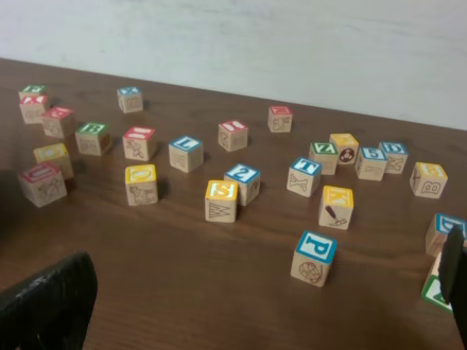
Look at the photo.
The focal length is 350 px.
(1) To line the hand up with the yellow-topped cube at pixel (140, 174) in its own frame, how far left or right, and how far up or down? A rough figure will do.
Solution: 13 cm left, 9 cm down
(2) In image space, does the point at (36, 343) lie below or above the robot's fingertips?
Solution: below
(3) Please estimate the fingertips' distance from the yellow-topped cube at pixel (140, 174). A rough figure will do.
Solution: around 29 cm
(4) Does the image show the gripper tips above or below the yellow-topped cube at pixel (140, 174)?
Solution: below
